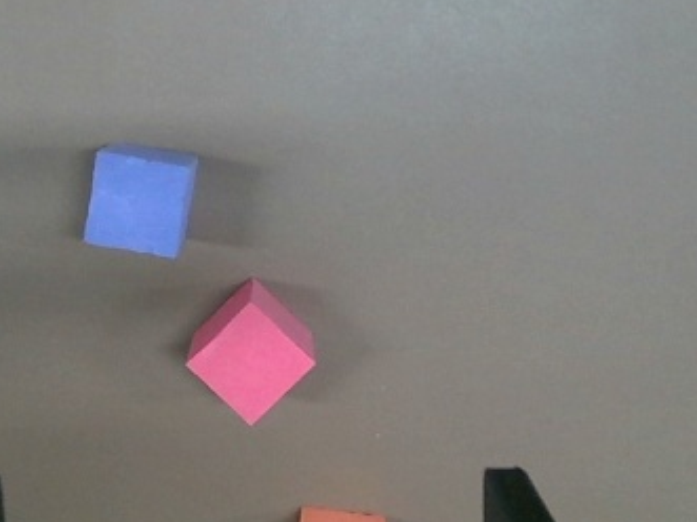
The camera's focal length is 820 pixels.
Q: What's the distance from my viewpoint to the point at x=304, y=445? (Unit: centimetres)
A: 60
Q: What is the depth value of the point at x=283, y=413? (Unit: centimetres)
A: 60
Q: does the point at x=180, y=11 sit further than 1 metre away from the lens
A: no
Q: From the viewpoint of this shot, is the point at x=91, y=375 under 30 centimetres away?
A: no
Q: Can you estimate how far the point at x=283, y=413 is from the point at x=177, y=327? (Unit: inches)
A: 4
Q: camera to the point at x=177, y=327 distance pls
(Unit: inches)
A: 23
